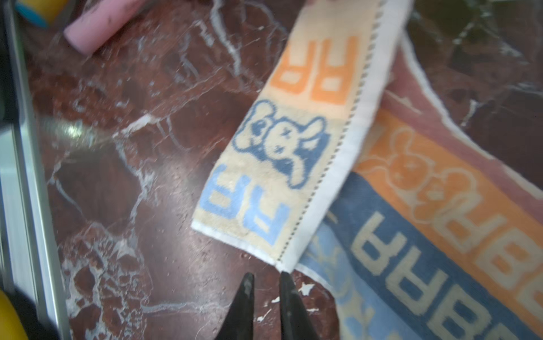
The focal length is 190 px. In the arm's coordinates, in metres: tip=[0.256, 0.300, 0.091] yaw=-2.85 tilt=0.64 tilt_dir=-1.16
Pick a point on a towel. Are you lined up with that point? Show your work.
Towel: at (280, 172)
Where the gripper would land if lowered straight down: (269, 250)
Error right in the image ≈ 0.011 m
Error up in the image ≈ 0.059 m
Image right, in the arm's axes = (cos(yaw), sin(yaw)) = (cos(-2.85), sin(-2.85)) = (-0.958, -0.287)
Image up, in the arm's axes = (-sin(yaw), cos(yaw)) = (0.287, -0.958)
Move = error right * image right + error up * image up = 0.011 * (-0.958, -0.287) + 0.059 * (0.287, -0.958) = (0.006, -0.060) m
New position = tip + move = (0.256, 0.300) + (0.006, -0.060) = (0.262, 0.240) m
Distance to move = sqrt(0.006^2 + (-0.060)^2) = 0.060 m
Lined up (within 0.02 m)? 0.060 >= 0.02, so no
